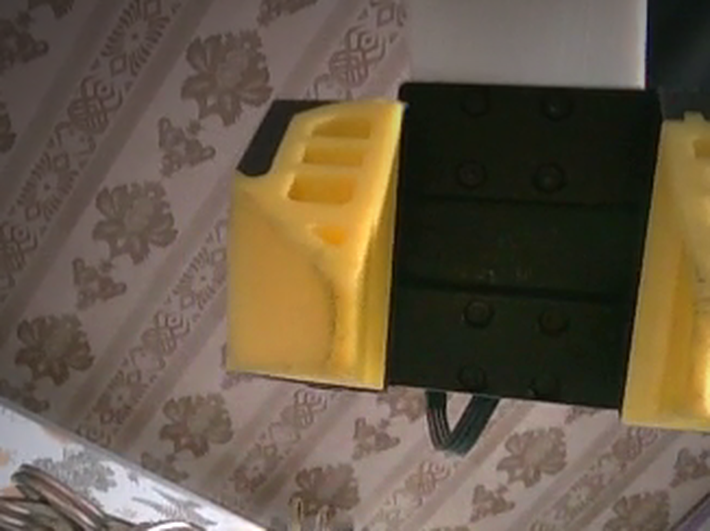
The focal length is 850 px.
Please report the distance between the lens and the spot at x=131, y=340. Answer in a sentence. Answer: It's roughly 69.8 centimeters from the lens.
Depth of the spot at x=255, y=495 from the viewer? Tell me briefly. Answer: Approximately 77.6 centimeters.
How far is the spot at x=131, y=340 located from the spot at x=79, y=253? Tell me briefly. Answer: Best guess: 8.8 centimeters.
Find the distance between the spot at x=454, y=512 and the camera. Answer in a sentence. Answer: The spot at x=454, y=512 sits about 81.3 centimeters away.
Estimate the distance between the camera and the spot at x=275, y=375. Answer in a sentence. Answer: It's about 12.9 centimeters away.
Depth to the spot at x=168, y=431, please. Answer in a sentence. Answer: That's 73.9 centimeters.
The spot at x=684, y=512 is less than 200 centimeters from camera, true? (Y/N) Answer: Y
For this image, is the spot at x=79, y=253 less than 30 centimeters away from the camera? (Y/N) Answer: N
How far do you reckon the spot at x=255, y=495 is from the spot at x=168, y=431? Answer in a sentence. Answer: It's about 10.6 centimeters.
